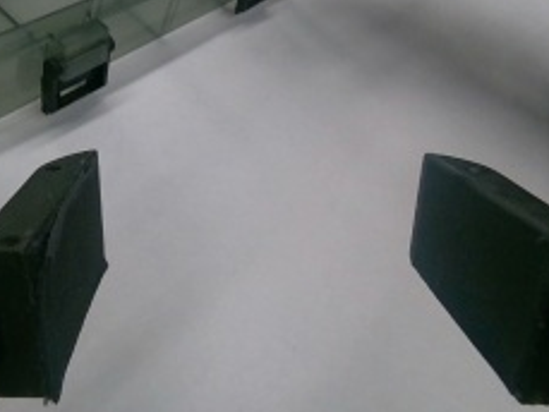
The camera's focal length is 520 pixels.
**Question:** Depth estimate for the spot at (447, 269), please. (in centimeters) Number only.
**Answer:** 10

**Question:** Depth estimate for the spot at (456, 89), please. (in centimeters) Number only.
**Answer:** 30

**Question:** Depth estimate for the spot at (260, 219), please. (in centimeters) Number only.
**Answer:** 20

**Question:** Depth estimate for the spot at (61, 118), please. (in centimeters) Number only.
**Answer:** 18

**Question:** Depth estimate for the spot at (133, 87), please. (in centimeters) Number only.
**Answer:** 21

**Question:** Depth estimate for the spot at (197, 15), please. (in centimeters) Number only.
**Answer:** 24

